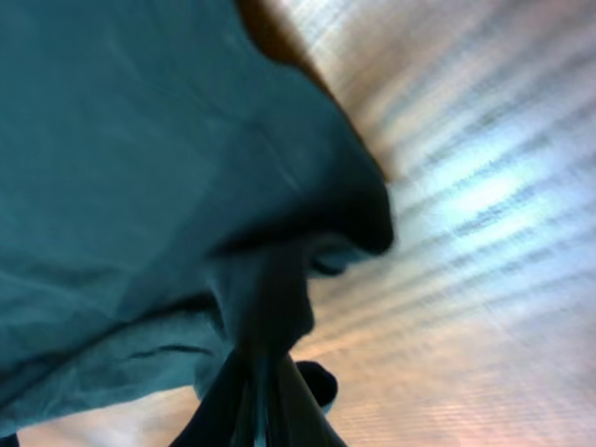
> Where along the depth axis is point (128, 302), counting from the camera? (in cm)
Maybe 19.5 cm.
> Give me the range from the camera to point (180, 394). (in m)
0.257 m.
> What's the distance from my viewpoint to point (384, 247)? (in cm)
It's 12.5 cm away.
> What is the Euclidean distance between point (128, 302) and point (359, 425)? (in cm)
Roughly 13.1 cm.
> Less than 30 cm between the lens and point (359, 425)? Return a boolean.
True
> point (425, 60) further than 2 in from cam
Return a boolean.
True
